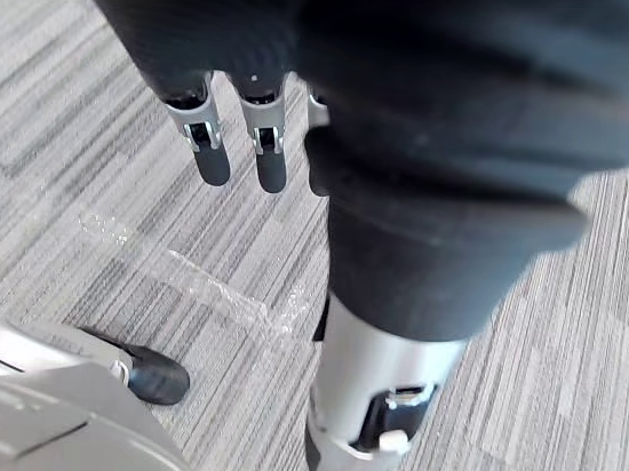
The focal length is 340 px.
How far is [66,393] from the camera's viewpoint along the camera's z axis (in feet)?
0.72

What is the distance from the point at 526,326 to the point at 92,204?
3.026 feet

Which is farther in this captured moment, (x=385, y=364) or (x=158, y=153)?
(x=158, y=153)

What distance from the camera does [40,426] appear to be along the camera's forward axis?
175 mm

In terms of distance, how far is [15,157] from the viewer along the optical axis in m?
0.55

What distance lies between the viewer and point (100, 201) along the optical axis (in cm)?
57.3

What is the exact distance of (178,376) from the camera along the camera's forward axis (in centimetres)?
52.4

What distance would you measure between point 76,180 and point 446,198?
66.1cm

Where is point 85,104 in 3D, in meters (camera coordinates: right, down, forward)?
(-0.402, -0.230, 0.618)

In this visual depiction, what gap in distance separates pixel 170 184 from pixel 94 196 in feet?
0.39

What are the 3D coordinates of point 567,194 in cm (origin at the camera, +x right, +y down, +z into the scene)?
(5.0, -0.8, 7.0)

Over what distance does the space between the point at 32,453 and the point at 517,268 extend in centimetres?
21.0

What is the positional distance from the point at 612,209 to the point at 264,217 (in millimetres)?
1046

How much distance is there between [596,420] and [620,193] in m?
0.68

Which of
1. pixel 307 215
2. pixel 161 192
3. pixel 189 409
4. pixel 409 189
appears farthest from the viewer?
pixel 307 215

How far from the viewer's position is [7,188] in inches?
20.92

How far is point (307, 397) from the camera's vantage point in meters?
0.59

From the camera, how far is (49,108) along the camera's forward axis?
594mm

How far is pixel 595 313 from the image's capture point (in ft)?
2.93

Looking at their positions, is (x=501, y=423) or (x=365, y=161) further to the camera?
(x=501, y=423)

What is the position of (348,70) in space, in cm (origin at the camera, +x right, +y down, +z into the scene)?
(0.5, -2.7, 5.7)

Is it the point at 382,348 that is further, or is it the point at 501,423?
the point at 501,423

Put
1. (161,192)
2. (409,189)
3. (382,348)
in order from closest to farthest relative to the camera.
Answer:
(409,189), (382,348), (161,192)
